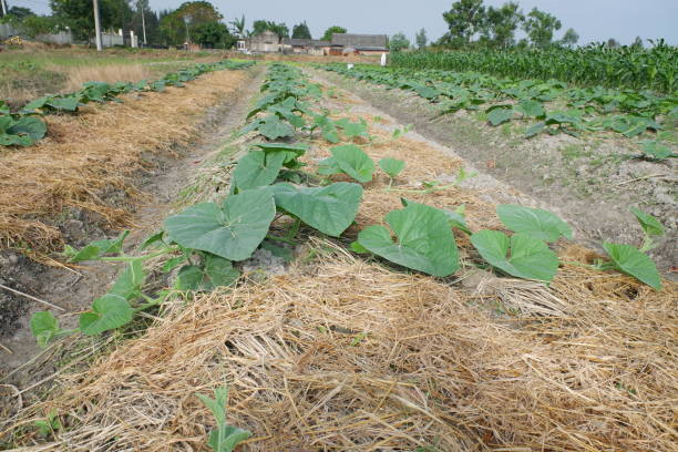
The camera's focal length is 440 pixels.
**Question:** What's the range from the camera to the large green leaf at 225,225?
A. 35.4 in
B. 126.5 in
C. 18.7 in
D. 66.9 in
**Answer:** A

